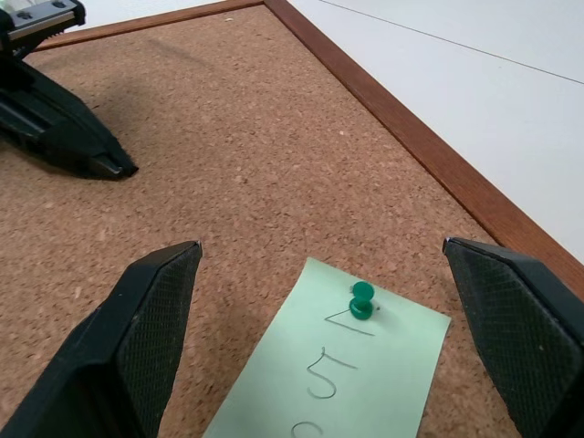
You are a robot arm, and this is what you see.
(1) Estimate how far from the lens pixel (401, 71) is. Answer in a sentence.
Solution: The camera is 23.0cm from pixel (401, 71).
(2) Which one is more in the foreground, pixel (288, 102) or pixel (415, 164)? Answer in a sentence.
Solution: The nearer one is pixel (415, 164).
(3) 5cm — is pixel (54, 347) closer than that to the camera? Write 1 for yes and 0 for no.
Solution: 0
